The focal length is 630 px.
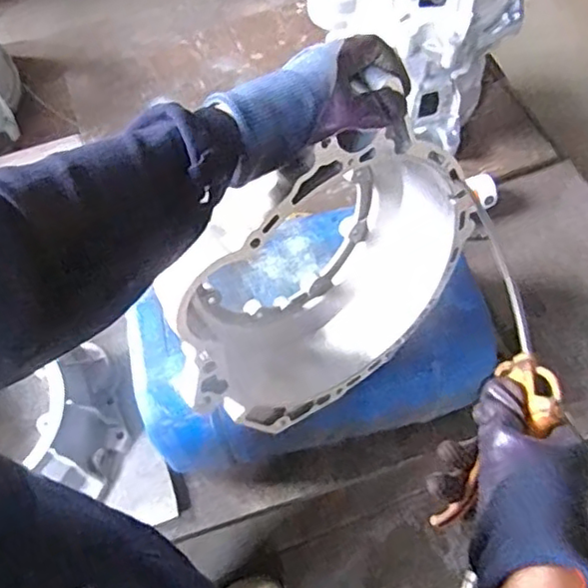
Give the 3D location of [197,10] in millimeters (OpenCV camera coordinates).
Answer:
(-233, -678, 1483)

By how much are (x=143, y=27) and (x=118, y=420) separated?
37.09 inches

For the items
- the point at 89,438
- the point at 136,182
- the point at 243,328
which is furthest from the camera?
the point at 89,438

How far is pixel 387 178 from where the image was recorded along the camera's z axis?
70.1cm

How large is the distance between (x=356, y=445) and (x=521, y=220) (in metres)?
0.527

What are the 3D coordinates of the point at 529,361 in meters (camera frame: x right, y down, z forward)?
(0.159, 0.046, 0.431)

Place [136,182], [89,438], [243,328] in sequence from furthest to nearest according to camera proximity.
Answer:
[89,438] → [243,328] → [136,182]

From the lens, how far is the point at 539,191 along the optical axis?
1.183 metres

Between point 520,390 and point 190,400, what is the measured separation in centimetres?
29.5

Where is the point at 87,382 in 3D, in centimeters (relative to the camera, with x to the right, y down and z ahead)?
(-30.8, 13.2, 92.2)

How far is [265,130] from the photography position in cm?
43.9

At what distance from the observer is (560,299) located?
104.9cm

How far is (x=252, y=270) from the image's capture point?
2.769 feet

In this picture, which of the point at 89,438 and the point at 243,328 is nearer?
the point at 243,328

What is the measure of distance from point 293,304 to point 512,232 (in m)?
0.552

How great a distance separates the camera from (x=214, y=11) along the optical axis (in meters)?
1.475

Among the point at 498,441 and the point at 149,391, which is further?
the point at 149,391

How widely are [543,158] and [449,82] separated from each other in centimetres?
23.1

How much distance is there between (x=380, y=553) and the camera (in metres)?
1.295

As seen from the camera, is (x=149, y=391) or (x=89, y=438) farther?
(x=89, y=438)

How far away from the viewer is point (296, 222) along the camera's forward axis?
2.860 feet

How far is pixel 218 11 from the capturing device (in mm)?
1480

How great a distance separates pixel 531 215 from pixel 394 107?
2.501ft
